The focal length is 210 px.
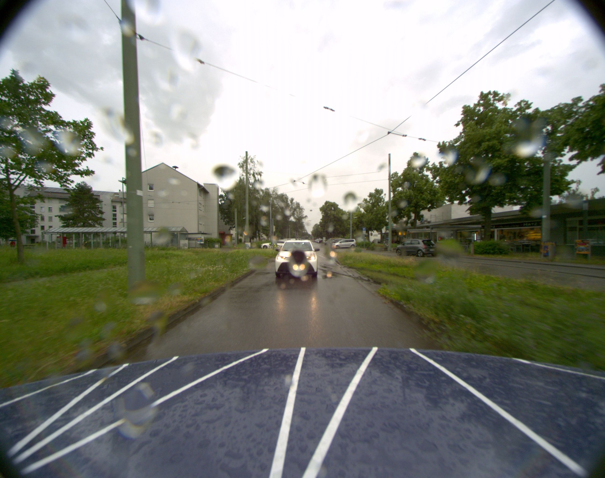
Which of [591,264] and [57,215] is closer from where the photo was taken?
[591,264]

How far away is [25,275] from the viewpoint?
8.32 meters

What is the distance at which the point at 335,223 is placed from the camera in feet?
205

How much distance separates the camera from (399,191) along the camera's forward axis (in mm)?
27066

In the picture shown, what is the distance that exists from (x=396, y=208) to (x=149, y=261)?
27.0 meters

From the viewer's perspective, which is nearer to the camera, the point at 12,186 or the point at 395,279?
the point at 395,279

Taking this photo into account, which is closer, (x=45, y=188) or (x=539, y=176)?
(x=45, y=188)

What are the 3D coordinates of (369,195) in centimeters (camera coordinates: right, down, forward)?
(1297, -904, 4196)

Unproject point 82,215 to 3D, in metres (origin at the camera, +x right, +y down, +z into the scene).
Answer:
(-56.18, -6.55, 53.94)

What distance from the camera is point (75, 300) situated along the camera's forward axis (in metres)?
4.37

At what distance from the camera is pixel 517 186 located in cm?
1489

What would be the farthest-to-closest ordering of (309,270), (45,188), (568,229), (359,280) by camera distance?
1. (568,229)
2. (45,188)
3. (359,280)
4. (309,270)

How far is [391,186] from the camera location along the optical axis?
25.3m

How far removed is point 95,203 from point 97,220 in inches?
276

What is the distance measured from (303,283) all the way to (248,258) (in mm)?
5532

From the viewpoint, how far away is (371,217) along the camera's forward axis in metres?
39.9

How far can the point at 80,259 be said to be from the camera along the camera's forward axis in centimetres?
1431

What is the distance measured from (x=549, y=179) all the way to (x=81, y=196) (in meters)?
82.3

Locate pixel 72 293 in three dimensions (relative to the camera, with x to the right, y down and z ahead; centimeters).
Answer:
(-526, 119, 484)

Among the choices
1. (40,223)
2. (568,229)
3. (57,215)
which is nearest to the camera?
(568,229)

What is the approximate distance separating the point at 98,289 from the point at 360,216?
47.7 metres

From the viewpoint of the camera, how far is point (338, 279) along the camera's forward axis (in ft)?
28.6

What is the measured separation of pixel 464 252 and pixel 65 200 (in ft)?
313
